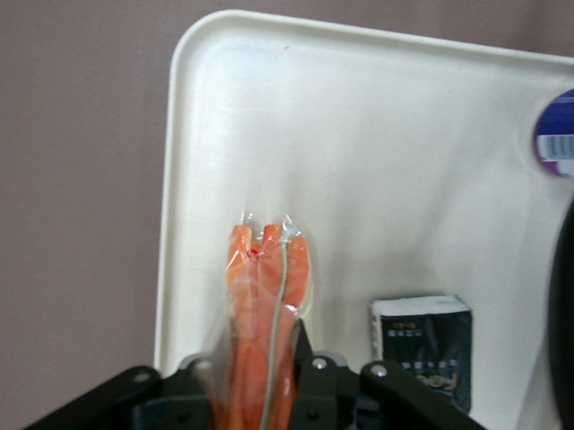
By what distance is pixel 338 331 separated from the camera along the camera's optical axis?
22.2cm

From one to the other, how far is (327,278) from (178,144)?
119 millimetres

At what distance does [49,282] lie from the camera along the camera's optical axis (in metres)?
0.216

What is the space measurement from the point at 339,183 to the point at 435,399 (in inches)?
5.19

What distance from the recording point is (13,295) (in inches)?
8.56

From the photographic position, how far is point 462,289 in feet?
0.713

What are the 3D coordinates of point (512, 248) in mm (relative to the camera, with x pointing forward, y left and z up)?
(212, -137, -21)

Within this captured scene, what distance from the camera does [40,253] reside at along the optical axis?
8.35 inches

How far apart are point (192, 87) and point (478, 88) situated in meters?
0.160

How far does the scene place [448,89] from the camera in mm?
192

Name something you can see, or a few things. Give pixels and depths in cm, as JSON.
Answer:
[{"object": "black packet", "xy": [422, 345], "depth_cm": 19.4}]

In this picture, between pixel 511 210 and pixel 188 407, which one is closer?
pixel 188 407

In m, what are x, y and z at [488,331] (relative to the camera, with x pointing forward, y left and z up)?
(0.224, -0.129, -0.076)

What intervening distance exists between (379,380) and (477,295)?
5.98 inches

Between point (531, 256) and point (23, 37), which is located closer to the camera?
point (23, 37)

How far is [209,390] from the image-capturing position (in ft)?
0.324

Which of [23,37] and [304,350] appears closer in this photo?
[304,350]

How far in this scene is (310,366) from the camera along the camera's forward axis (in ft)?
0.349
